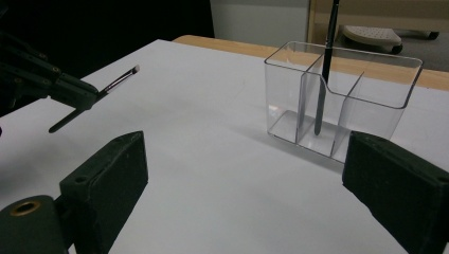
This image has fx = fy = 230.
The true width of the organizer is 123 millimetres.
